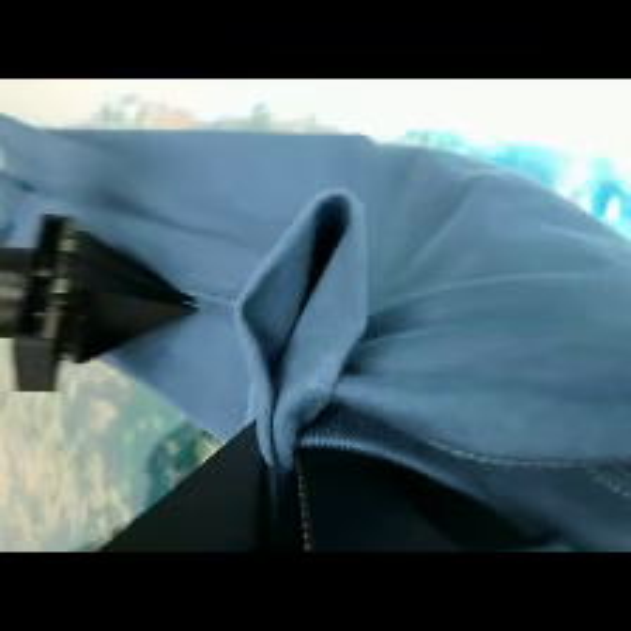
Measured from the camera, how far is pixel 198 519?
13.0cm
